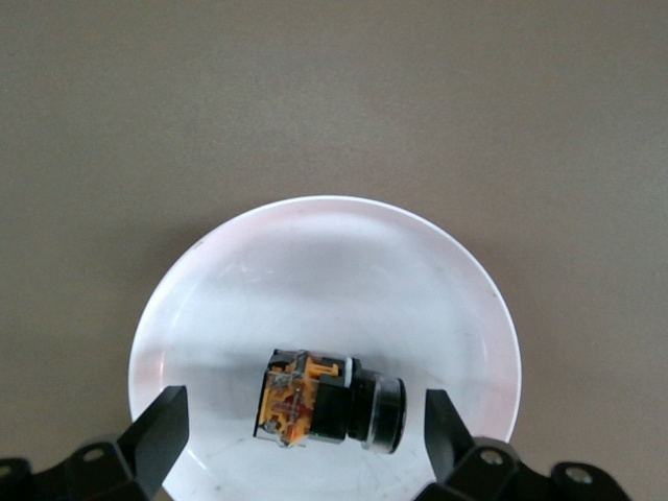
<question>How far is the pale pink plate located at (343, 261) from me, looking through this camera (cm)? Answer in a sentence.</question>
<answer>The camera is separated from the pale pink plate located at (343, 261) by 19.8 cm.</answer>
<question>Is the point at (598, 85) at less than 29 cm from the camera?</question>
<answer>yes</answer>
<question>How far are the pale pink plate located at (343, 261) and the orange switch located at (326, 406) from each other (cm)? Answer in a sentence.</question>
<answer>Measured in 3D, the distance from the pale pink plate located at (343, 261) to the orange switch located at (326, 406) is 6.7 cm.</answer>
